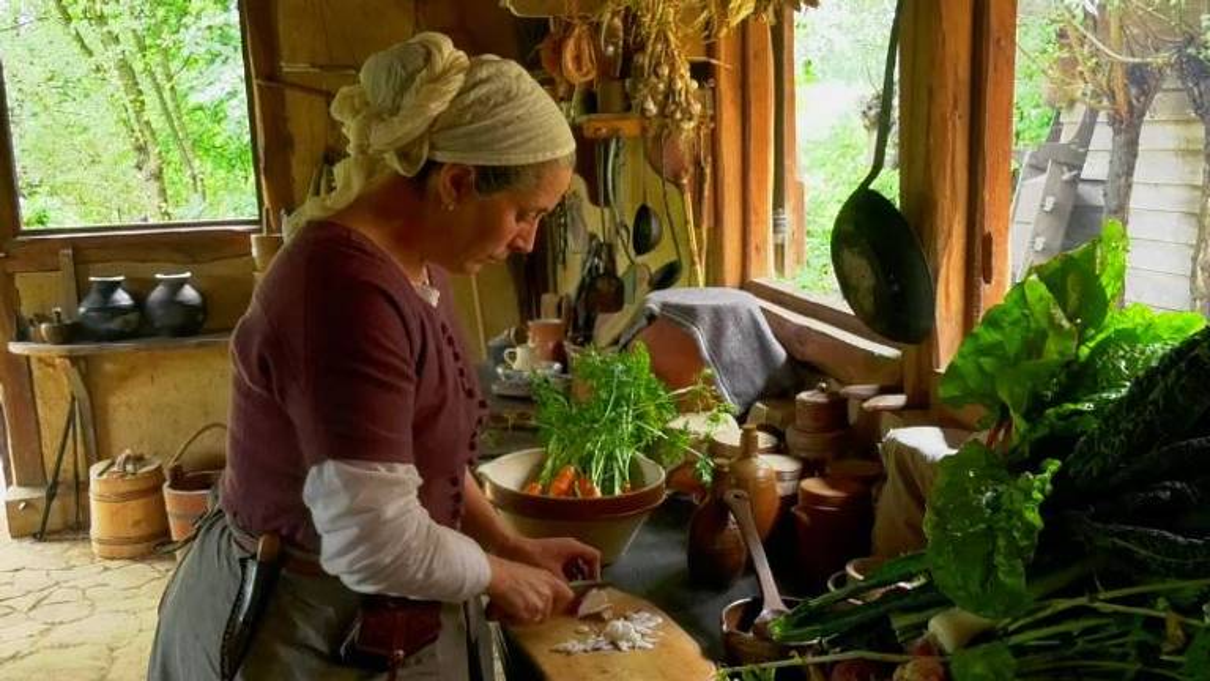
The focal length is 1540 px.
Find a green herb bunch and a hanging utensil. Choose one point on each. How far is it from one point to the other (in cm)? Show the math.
Green herb bunch: pixel (613, 418), depth ≈ 257.7 cm
Hanging utensil: pixel (605, 259), depth ≈ 404.1 cm
Offset in the image plane ≈ 34.5 cm
Depth offset = 404.1 − 257.7 = 146.4 cm
Straight-line distance = √(offset in the image plane² + depth offset²) = √(34.5² + 146.4²) = 150.4 cm
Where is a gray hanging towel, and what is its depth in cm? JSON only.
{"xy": [727, 341], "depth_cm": 300.3}
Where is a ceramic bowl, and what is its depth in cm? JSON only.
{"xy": [571, 509], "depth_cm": 239.2}
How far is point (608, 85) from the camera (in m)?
3.559
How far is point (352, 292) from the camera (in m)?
1.953
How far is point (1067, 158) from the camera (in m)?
2.487
